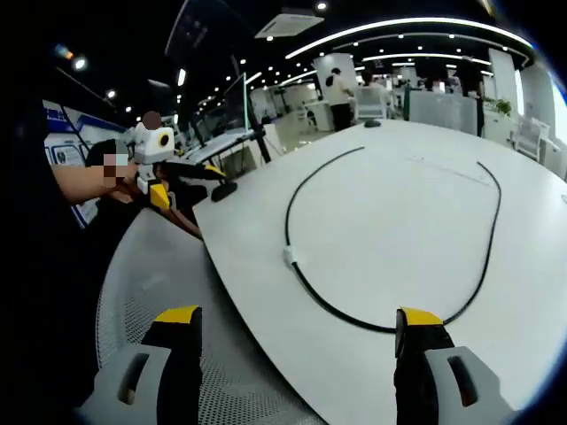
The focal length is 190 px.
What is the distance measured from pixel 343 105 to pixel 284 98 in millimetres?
2737

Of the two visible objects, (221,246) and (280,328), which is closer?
(280,328)

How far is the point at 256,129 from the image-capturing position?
2.438 ft

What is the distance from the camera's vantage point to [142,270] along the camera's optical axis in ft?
0.697

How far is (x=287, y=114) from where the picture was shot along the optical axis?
482.2 cm

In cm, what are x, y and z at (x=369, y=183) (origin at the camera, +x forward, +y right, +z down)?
(40.5, 18.1, -8.6)

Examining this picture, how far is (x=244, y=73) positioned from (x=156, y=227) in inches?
23.24

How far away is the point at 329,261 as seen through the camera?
0.267 metres

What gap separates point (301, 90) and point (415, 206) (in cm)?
586.6

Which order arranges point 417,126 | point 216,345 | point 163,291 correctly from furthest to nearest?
point 417,126
point 163,291
point 216,345

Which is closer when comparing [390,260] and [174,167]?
[390,260]

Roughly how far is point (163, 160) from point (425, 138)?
882mm

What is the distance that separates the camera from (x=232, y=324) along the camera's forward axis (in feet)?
0.738

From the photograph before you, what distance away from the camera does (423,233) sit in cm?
24.9

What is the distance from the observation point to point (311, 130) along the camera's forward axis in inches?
164.08

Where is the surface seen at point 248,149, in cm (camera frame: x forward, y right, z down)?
(181.3, -45.5, -74.2)

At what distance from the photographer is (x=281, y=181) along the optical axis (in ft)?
1.766
